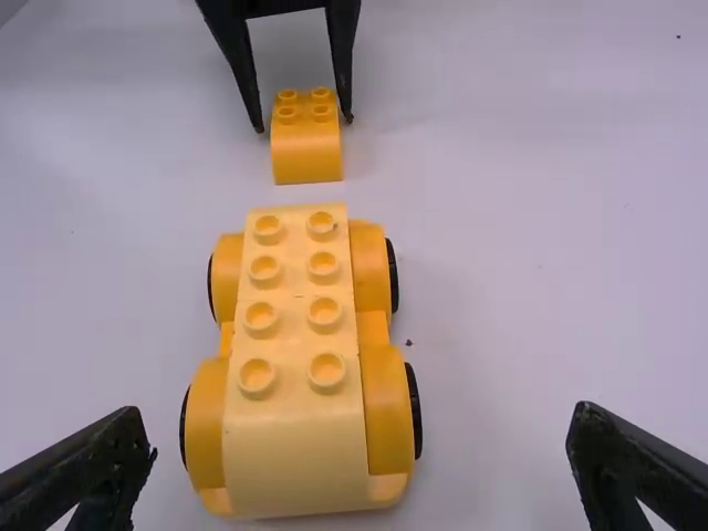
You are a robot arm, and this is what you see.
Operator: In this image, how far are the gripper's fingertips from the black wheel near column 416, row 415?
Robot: 0.8 inches
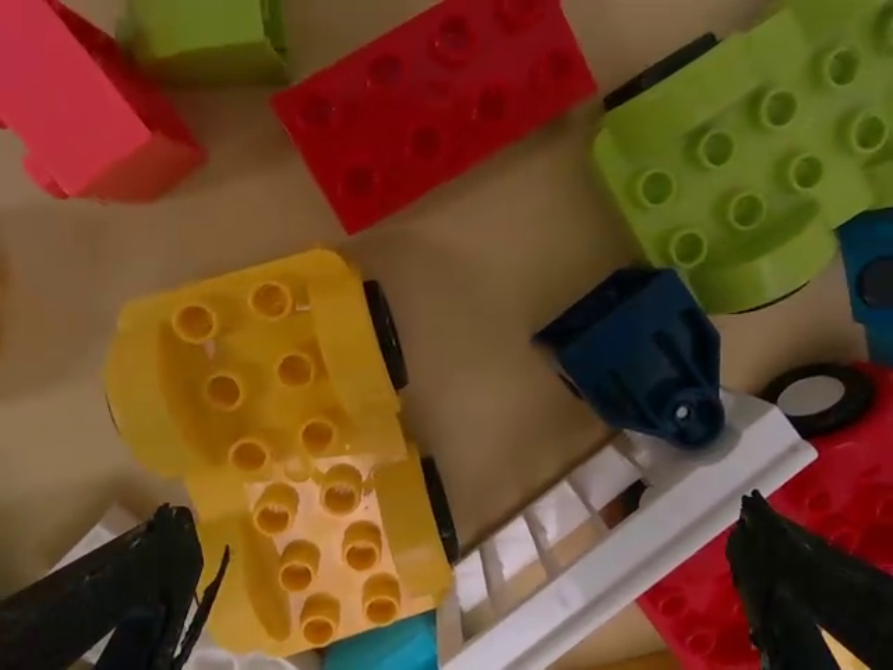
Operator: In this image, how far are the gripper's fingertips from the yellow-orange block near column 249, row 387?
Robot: 2.4 inches
